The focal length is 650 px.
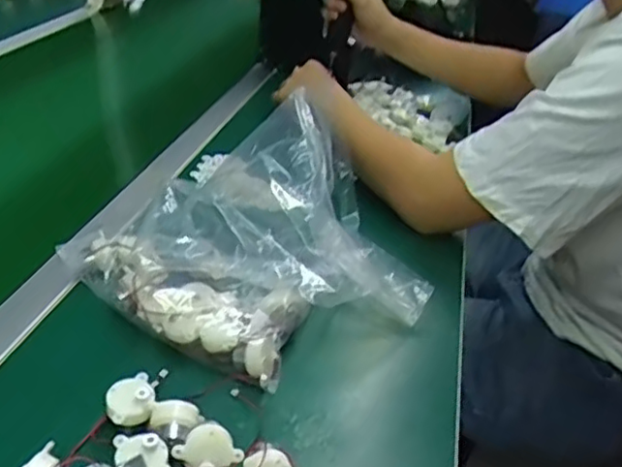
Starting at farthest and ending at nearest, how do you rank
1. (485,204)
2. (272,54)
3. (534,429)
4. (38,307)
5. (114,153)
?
(114,153)
(272,54)
(534,429)
(485,204)
(38,307)

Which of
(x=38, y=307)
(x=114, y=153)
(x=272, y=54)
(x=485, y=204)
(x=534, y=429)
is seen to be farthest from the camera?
(x=114, y=153)

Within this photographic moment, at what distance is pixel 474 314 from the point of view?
0.884m

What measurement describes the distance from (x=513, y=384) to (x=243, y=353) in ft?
1.405

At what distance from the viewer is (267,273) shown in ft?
1.745

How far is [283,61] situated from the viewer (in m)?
1.068

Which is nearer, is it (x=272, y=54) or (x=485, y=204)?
(x=485, y=204)

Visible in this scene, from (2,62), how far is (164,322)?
1113 mm

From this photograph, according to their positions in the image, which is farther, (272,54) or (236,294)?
(272,54)

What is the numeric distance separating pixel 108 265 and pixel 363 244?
0.232 meters

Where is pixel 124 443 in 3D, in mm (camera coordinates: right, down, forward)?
(-120, 135, 419)

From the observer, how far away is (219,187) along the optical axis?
602 millimetres

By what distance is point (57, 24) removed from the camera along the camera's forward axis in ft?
4.520

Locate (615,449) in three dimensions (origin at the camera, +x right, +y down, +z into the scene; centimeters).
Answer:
(38.2, 27.0, 81.9)

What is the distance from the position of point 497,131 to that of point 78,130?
112.2 cm

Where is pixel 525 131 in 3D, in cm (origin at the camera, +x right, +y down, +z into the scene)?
(21.0, -10.0, 63.9)

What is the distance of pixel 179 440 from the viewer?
428mm

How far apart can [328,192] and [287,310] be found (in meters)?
0.119

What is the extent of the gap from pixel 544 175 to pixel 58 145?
3.946 ft

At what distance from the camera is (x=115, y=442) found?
1.383ft

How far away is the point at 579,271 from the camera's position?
0.738m

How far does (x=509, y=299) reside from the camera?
87.2 centimetres

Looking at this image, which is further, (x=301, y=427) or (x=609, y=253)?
(x=609, y=253)
